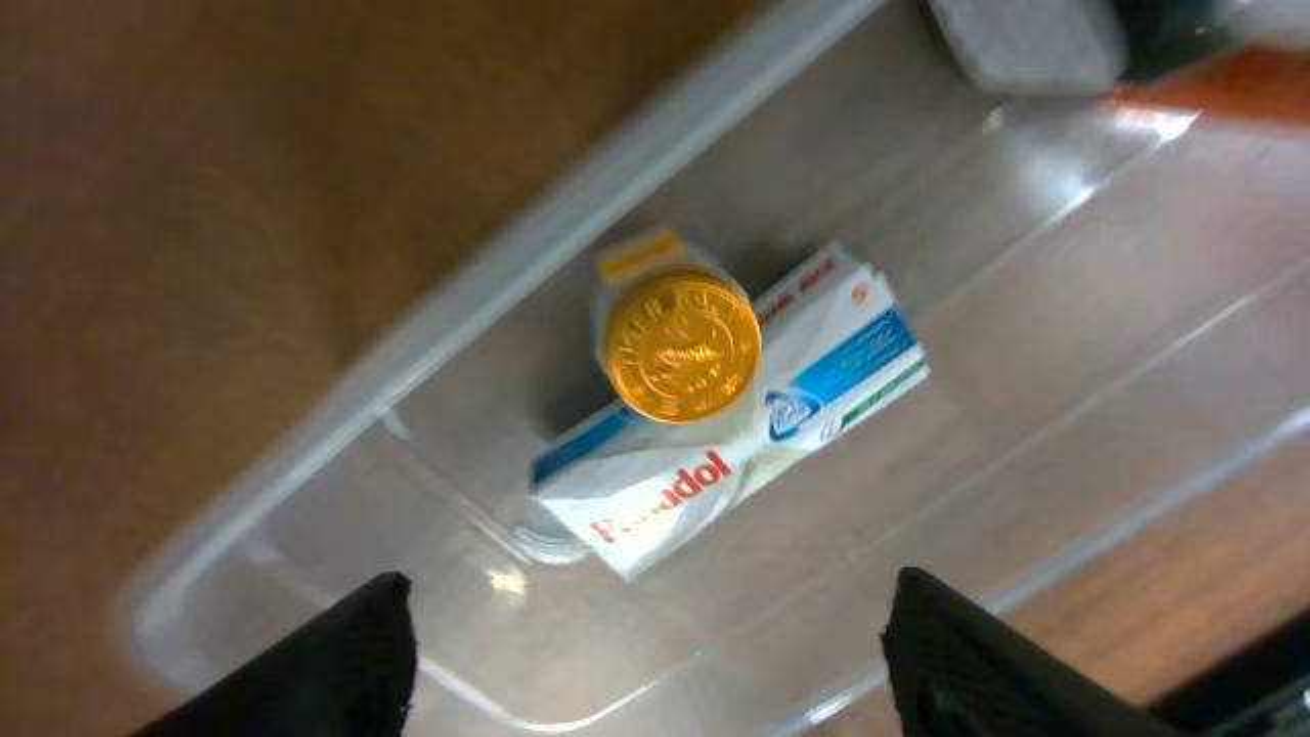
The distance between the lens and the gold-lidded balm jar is 6.5 inches.
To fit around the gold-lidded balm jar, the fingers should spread 1.6 inches.
